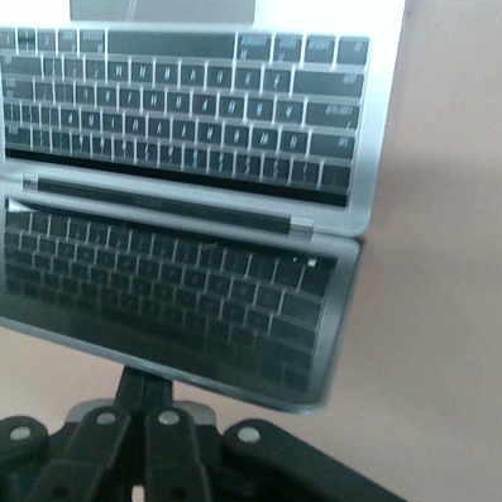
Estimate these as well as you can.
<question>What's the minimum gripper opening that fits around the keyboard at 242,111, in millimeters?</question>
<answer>Just about 99 millimetres.</answer>
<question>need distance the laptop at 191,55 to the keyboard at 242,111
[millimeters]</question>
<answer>Just about 50 millimetres.</answer>
